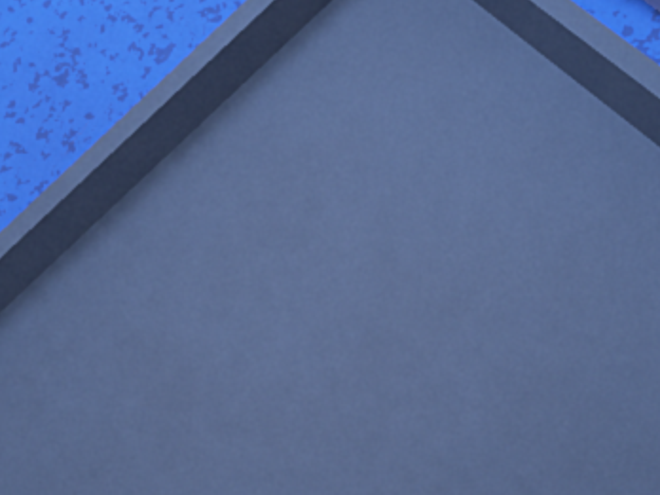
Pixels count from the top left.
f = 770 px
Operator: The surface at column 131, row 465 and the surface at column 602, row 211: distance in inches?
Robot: 5.1 inches.
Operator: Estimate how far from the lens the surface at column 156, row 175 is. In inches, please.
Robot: 8.3 inches.
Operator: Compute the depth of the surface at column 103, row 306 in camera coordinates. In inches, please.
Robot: 8.0 inches.
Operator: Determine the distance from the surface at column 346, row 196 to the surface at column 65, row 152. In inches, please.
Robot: 3.4 inches.
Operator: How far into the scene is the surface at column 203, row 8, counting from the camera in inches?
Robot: 8.9 inches.
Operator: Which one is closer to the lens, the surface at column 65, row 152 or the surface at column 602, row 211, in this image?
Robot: The surface at column 602, row 211.
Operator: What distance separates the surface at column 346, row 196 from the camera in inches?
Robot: 7.8 inches.
